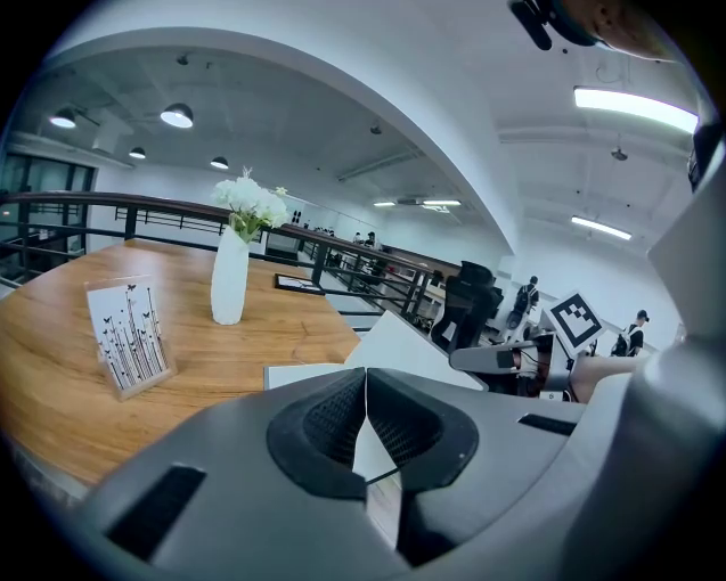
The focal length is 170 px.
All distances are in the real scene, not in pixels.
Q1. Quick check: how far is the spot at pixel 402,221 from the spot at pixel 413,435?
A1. Roughly 5.97 m

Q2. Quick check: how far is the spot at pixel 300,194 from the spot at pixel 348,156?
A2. Roughly 1.94 m

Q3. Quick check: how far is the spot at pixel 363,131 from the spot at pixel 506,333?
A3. Roughly 5.78 m

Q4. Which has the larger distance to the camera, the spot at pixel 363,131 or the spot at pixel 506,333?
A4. The spot at pixel 506,333

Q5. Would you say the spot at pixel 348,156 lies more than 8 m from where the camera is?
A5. No

